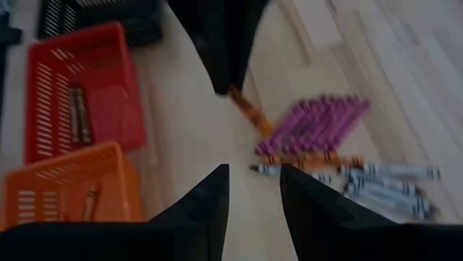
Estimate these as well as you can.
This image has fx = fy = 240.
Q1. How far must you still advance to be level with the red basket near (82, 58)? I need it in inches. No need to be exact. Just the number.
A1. 9

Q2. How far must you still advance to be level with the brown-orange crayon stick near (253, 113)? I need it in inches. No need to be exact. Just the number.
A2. 2

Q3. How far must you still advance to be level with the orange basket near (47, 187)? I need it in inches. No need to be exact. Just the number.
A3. 5

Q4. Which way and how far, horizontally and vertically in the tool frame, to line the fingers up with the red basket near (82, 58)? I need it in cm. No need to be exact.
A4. 20 to the left, 4 up

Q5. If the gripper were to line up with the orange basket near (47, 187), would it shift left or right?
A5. left

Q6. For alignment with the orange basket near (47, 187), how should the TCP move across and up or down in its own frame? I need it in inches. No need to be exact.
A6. 8 to the left, 4 down

